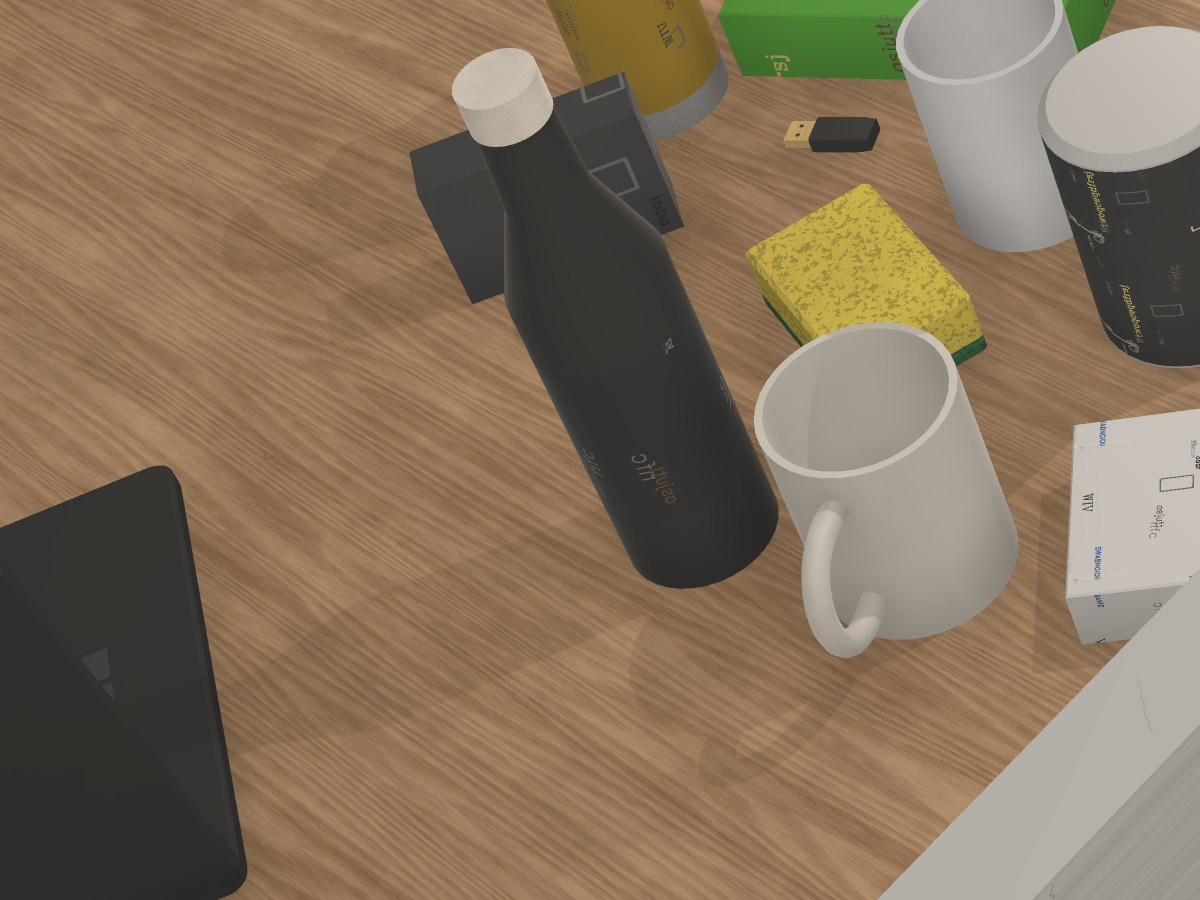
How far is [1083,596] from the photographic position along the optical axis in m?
1.193

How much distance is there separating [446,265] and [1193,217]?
1.194ft

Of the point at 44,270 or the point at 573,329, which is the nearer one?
the point at 573,329

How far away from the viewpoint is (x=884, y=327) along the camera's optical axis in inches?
48.20

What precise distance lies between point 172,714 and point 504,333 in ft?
0.720

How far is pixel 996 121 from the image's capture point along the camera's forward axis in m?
1.308

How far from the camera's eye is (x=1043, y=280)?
1.342 meters

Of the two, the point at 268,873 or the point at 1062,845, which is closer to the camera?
the point at 1062,845

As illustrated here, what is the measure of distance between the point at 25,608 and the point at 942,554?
32.1 cm

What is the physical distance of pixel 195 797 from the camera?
4.222 feet

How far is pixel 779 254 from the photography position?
4.451 feet

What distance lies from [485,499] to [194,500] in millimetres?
133

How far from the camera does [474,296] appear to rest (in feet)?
4.724

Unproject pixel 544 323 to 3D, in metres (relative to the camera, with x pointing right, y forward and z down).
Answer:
(-0.019, 1.201, -0.044)

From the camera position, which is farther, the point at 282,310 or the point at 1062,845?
the point at 282,310

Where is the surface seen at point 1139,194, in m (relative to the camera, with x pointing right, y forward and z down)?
(0.189, 1.219, -0.090)

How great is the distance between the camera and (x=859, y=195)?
4.478 ft
